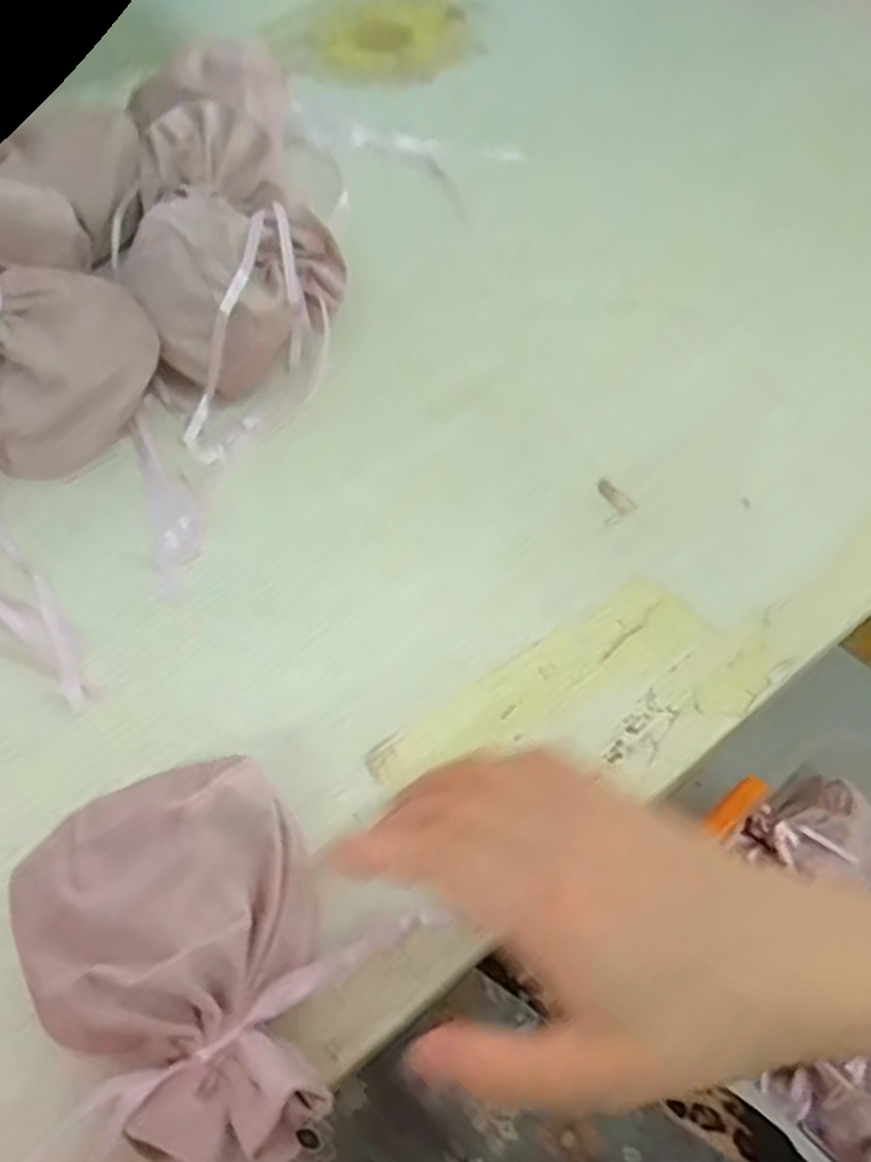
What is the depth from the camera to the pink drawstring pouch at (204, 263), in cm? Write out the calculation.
Opposite edges: (159, 361), (314, 213)
Real size across the line of sight: about 12.2 cm
Size in the image = sqrt((314 - 159)^2 + (361 - 213)^2) = 214 px
Focal length: about 880 px
Distance = focal length * real size / size in the image = 880 * 12.2 / 214 = 50.2 cm
